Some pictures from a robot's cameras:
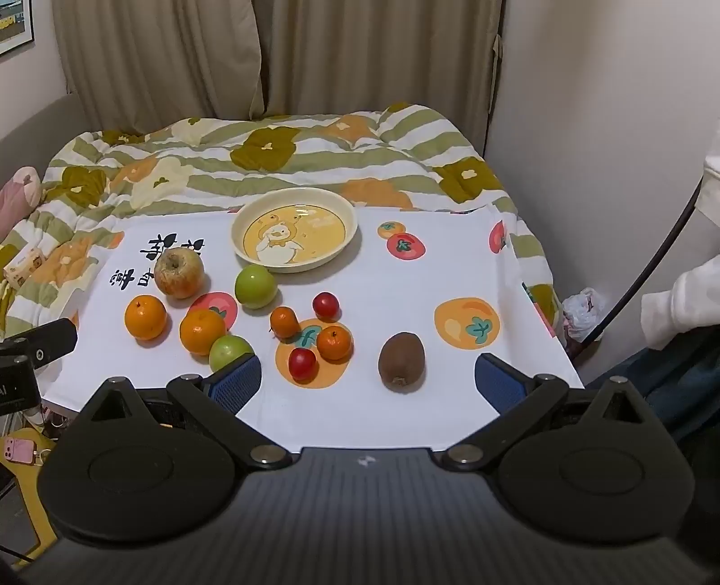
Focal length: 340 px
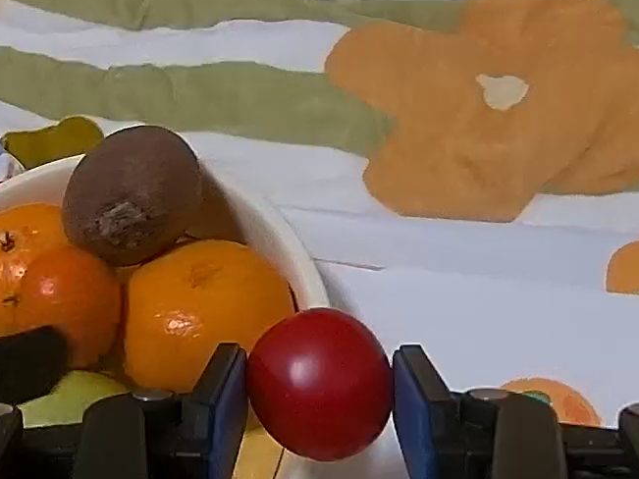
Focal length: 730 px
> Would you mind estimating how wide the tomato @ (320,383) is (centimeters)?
2.7 cm
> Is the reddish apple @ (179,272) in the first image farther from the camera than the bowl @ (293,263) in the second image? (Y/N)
Y
